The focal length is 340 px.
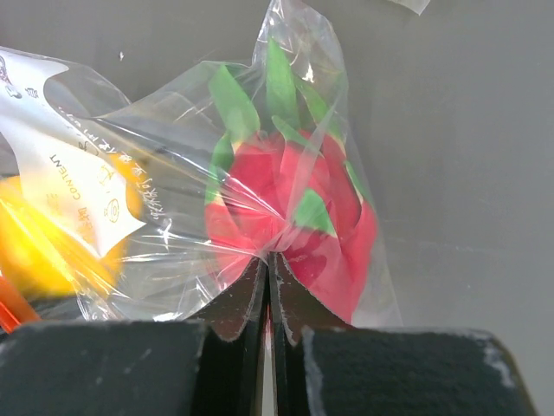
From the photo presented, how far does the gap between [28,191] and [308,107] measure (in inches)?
6.54

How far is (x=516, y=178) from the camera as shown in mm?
215

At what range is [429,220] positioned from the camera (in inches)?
8.94

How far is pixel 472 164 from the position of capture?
220 millimetres

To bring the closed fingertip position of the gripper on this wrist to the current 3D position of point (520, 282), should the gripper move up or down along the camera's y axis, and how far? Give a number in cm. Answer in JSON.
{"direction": "down", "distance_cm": 2.6}

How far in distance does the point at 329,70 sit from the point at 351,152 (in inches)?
2.30

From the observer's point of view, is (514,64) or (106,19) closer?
(514,64)

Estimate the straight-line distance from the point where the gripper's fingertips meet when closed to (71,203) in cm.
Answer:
9.2

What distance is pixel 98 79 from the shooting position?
0.916 ft

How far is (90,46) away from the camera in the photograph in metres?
0.28

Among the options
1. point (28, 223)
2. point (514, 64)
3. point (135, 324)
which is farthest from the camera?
point (514, 64)

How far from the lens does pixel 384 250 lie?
0.23 m

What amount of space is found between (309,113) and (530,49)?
143 mm

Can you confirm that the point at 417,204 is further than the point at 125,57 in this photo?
No

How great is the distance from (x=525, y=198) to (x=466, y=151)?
47 millimetres

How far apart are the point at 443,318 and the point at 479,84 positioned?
0.16 m

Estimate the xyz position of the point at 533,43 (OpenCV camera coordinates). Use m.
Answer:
(0.160, -0.104, 0.210)

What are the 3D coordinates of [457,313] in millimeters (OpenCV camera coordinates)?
(121, 69, 226)

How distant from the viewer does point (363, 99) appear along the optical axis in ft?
0.77

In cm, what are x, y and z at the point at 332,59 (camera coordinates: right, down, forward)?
(3.9, -10.5, 23.5)

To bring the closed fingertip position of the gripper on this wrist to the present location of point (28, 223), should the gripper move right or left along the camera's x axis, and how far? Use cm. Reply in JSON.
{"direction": "left", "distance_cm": 10.6}

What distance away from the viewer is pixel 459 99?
0.22m

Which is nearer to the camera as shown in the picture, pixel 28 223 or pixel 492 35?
pixel 28 223

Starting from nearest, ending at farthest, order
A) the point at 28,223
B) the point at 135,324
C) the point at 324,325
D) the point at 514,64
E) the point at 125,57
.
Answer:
the point at 135,324 → the point at 324,325 → the point at 28,223 → the point at 514,64 → the point at 125,57

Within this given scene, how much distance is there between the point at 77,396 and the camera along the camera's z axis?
3.0cm

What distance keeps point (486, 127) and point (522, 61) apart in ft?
0.15

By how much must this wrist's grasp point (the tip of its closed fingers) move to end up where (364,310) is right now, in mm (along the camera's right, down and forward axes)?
(66, 50, 90)
